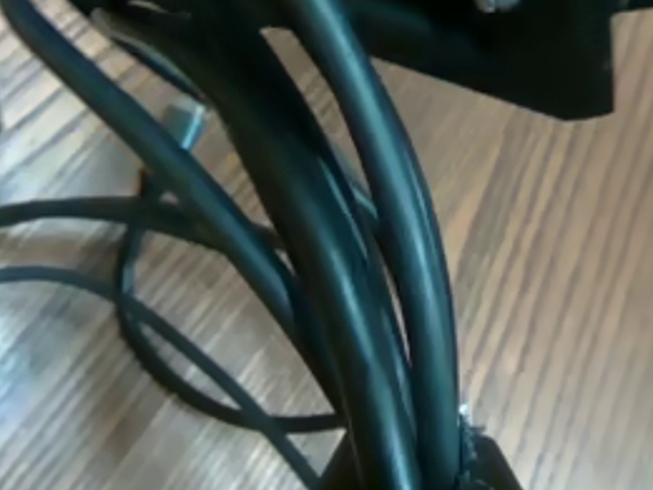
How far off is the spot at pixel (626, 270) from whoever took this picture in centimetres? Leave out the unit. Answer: 31.5
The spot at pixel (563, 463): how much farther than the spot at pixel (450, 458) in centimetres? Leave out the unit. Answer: 20.9
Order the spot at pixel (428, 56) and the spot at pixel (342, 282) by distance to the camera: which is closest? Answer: spot at pixel (342, 282)
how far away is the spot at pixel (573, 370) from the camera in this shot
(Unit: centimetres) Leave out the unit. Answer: 29.6
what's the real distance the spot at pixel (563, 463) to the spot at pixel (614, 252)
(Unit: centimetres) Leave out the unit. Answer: 8.5
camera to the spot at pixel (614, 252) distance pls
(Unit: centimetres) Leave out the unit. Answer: 31.5
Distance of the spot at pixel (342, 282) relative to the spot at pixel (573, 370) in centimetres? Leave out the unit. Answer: 24.2
